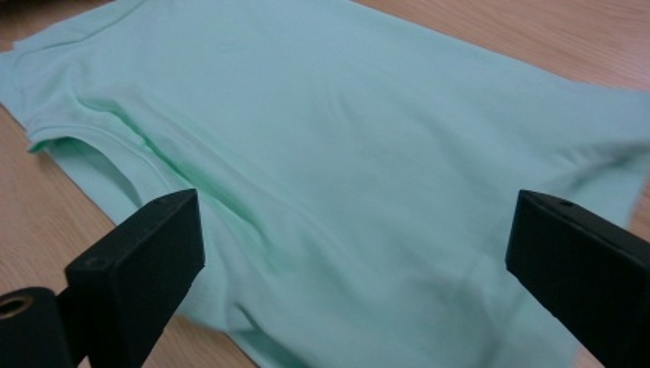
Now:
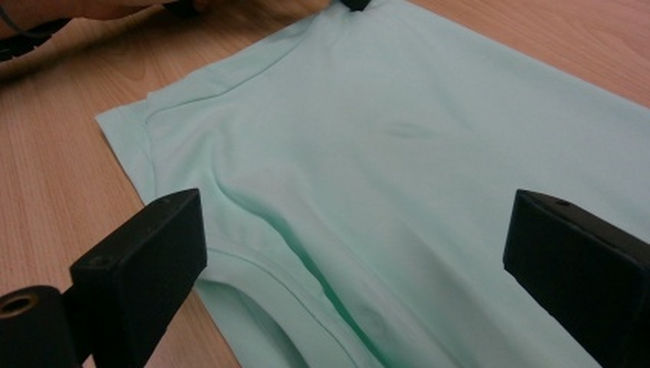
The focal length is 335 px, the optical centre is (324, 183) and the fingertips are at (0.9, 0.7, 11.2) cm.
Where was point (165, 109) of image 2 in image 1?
[30, 52]
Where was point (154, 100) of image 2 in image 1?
[20, 47]
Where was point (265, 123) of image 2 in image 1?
[118, 55]
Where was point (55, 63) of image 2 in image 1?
out of view
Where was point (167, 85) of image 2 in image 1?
[32, 34]
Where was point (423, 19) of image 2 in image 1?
out of view
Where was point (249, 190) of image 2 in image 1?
[100, 98]
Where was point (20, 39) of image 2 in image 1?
out of view
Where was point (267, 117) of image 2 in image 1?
[119, 51]
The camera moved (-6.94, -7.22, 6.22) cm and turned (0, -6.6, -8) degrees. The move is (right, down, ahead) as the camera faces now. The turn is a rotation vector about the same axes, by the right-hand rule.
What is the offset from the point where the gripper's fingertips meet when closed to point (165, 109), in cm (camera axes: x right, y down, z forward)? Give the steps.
In image 1: (30, 52)
Lens distortion: small
Without the rotation = (30, 52) rotated by (0, 6.6, 8) degrees = (111, 29)
Parallax in y = 29 - 109 = -80 px
Pixels from centre = 29 - 183 = -154 px
Depth = (focal length * move down - pixels from centre * move ahead) / parallax = (335 * (-7.22) - (-154) * 6.22) / (-80) = (-2418.7 - (-957.88)) / (-80) = -1460.82 / (-80) = 18.3 cm
Right of the camera = (x - centre x) * depth / focal length = (165 - 324) * 18.3 / 335 = -8.7 cm
Down from the camera = (y - centre y) * depth / focal length = (109 - 183) * 18.3 / 335 = -4.0 cm
Offset = (right, down, depth) - fingertips = (-8.7, -4.0, 18.3) - (0.9, 0.7, 11.2) = (-9.6, -4.7, 7.1) cm
Would closing now pinch that exact spot? no
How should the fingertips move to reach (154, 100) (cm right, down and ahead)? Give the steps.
In image 1: (20, 47)
Lens distortion: small
Without the rotation = (20, 47) rotated by (0, 6.6, 8) degrees = (103, 24)
Parallax in y = 24 - 100 = -76 px
Pixels from centre = 24 - 183 = -159 px
Depth = (focal length * move down - pixels from centre * move ahead) / parallax = (335 * (-7.22) - (-159) * 6.22) / (-76) = (-2418.7 - (-988.98)) / (-76) = -1429.72 / (-76) = 18.8 cm
Right of the camera: about -9.7 cm
Down from the camera: about -4.7 cm
Offset = (right, down, depth) - fingertips = (-9.7, -4.7, 18.8) - (0.9, 0.7, 11.2) = (-10.6, -5.4, 7.6) cm
Would closing now pinch that exact spot? no
